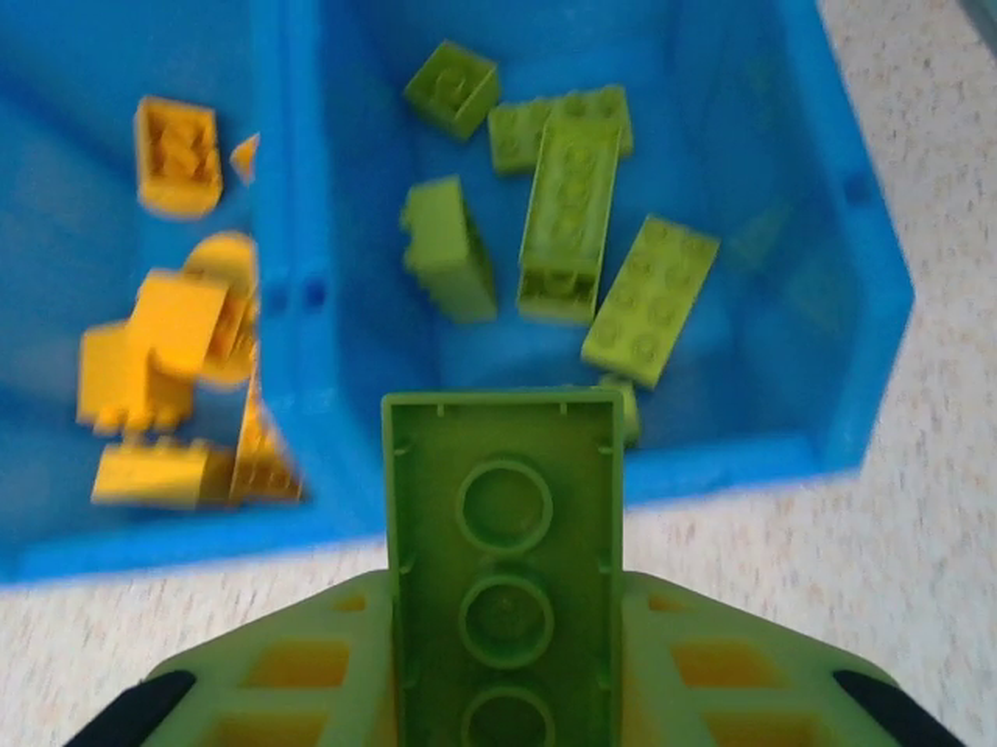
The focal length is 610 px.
Edge to edge, how wide is the long green brick at (563, 249)?
31 millimeters
Camera-to-long green brick at (563, 249) range?
A. 240 millimeters
B. 145 millimeters
A. 240 millimeters
Please estimate how far the blue bin at (750, 154) lies from the long green brick at (563, 249).
A. 74 millimeters
B. 146 millimeters
A. 74 millimeters
Okay, and how long is the long green brick at (563, 249)?
A. 359 millimeters
B. 171 millimeters
C. 39 millimeters
D. 82 millimeters
D. 82 millimeters
Work out how far the blue bin at (750, 154) is from the camera's viewpoint.
A. 372 millimeters
B. 662 millimeters
C. 209 millimeters
D. 1179 millimeters
C. 209 millimeters
Checking: how far is the lime-green plastic brick at (503, 481) from my camera right now?
A. 44 millimeters
B. 80 millimeters
B. 80 millimeters
